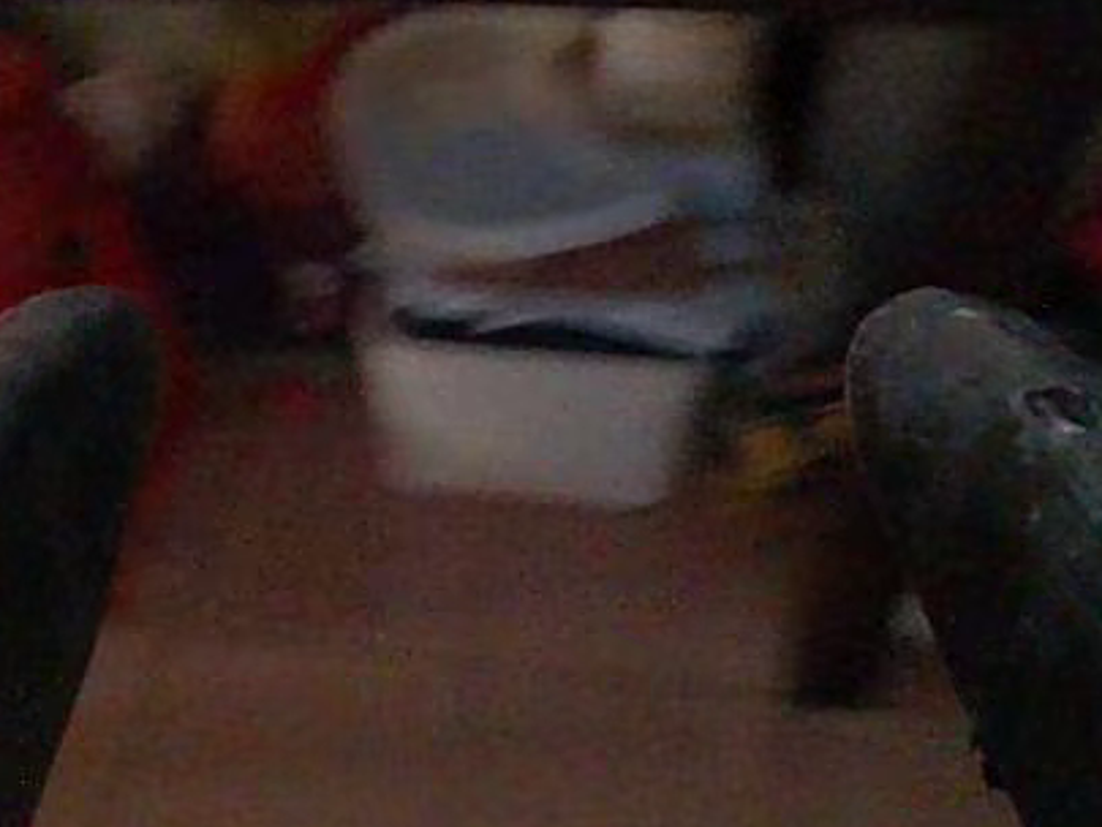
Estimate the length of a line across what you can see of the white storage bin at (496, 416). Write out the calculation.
Physical size ≈ 29.5 cm
Edge pixels: (367, 397), (690, 446)
Apparent size = √((690 - 367)² + (446 - 397)²) = 327 px
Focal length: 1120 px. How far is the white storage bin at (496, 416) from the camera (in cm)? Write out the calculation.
Distance = focal length × physical size / apparent size = 1120 × 29.5 / 327 = 101.0 cm
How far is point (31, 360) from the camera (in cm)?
7.9
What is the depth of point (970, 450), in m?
0.081
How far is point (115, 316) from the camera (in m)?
0.092
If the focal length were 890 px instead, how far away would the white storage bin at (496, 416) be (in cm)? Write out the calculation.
Distance = focal length × physical size / apparent size = 890 × 29.5 / 327 = 80.3 cm
